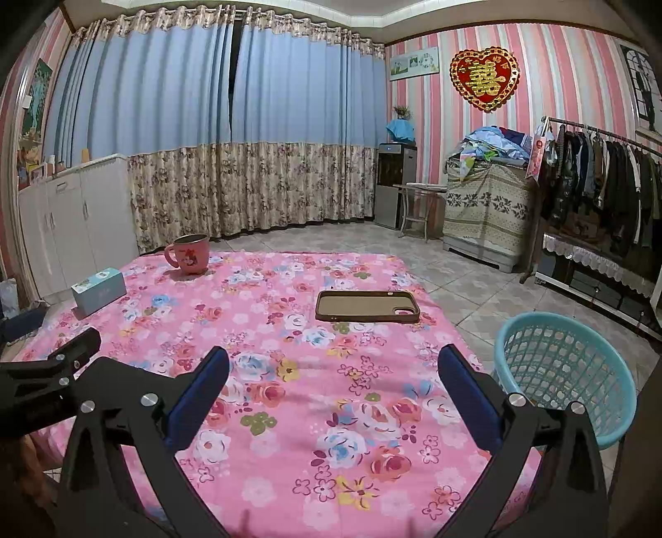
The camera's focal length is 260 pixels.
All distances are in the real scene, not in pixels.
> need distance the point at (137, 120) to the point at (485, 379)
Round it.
2.6 m
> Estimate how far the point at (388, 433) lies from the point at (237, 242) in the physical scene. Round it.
2.4 m
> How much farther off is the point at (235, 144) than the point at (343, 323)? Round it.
1.8 m
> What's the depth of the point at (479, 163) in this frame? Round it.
1.7 m
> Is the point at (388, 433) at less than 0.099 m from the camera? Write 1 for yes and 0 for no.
0
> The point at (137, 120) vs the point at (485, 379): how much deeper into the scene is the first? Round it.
1.4 m
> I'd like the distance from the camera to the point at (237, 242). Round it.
2.3 m
